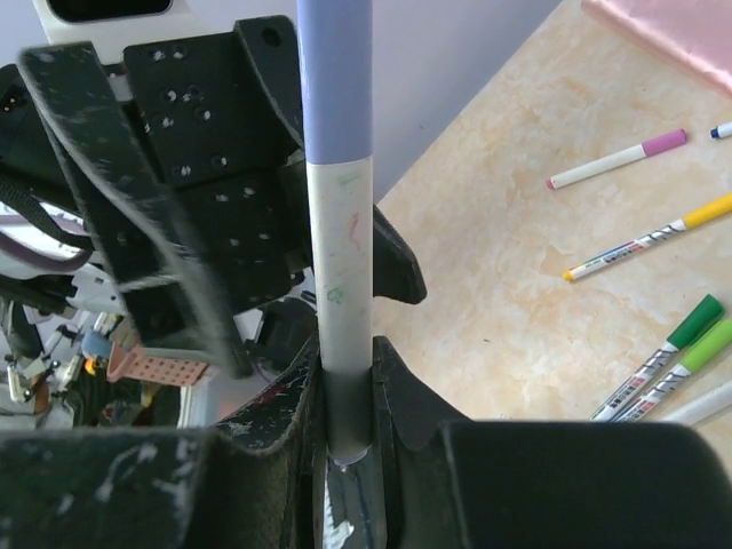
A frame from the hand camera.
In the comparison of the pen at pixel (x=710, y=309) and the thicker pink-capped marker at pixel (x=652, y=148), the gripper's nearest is the pen.
